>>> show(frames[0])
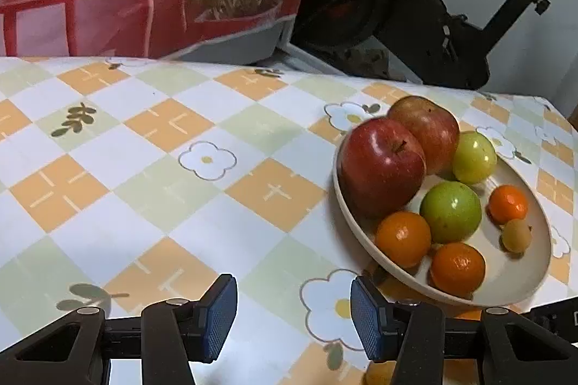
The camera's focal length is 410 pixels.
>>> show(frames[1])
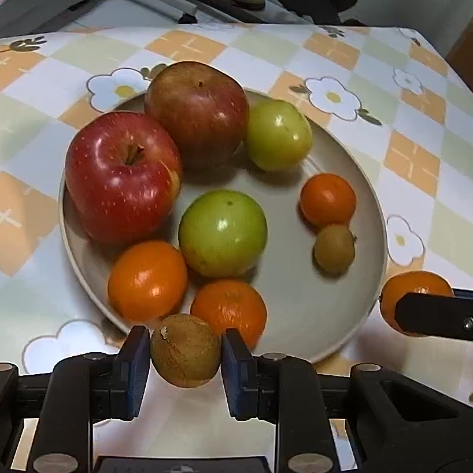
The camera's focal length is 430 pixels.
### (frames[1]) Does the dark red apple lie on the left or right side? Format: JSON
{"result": "left"}

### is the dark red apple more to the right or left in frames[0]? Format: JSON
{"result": "right"}

